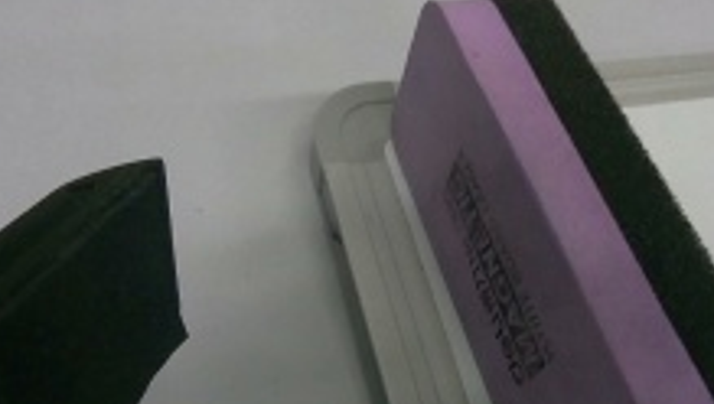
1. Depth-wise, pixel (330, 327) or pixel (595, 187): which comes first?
pixel (595, 187)
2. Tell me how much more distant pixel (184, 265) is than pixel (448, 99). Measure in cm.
2.7 centimetres
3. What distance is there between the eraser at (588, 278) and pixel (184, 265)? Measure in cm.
9.8 centimetres
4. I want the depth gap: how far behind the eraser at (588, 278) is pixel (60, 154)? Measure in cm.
7.3 centimetres
